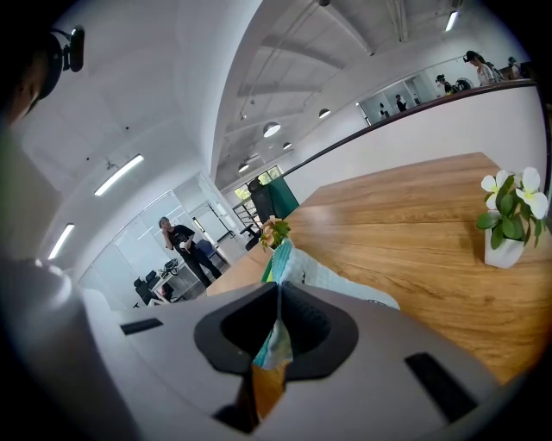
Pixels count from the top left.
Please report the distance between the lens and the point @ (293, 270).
0.4 feet
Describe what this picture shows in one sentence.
A gripper holds a light teal and white cloth at a wooden table with a potted white-flowered plant on it, in a large white room with several people in the background.
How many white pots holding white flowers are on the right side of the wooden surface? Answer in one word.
One
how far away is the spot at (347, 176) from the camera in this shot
2.5 feet
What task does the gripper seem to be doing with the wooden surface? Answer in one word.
Wiping
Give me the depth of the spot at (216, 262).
11.0 feet
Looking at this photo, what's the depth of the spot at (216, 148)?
7.2 feet
